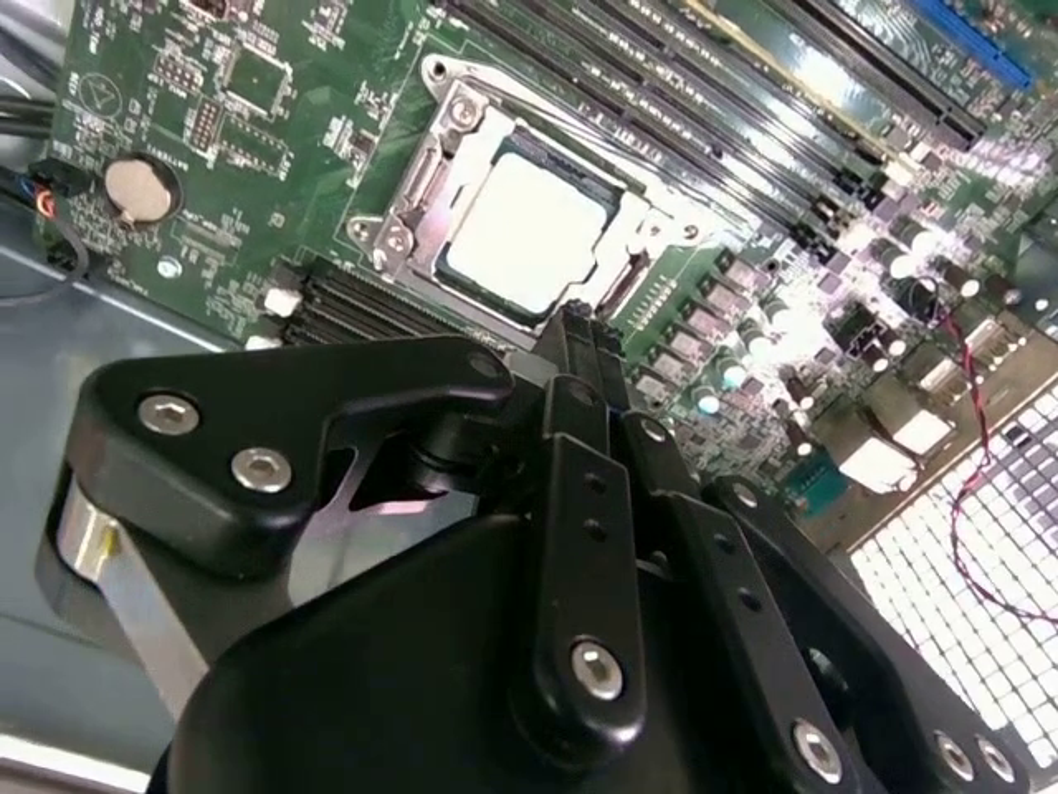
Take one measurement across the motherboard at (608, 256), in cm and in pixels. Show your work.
Real span ≈ 31.4 cm
Edges: (101, 256), (1019, 256)
Span in pixels = 1019 - 101 = 918 px
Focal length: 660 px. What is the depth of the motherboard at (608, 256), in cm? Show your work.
Distance from the camera = focal length · real span / span in pixels = 660 · 31.4 / 918 = 22.6 cm
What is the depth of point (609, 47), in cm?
18.6
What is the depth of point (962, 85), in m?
0.192
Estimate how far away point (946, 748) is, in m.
0.076
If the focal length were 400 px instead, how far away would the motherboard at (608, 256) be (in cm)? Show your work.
Distance from the camera = focal length · real span / span in pixels = 400 · 31.4 / 918 = 13.7 cm
